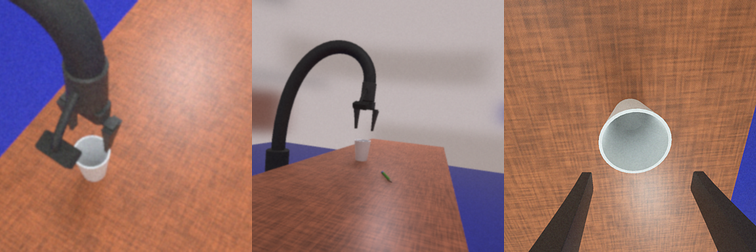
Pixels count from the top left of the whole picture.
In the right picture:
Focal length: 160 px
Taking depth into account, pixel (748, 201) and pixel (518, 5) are 2243 millimetres apart.
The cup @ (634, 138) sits 214 millimetres from the camera.
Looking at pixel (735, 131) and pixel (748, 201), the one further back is pixel (748, 201).
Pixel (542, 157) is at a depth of 248 millimetres.
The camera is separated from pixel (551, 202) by 285 millimetres.
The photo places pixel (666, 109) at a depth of 230 millimetres.
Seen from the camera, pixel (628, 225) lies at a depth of 321 millimetres.
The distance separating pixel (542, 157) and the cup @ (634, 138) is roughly 151 millimetres.
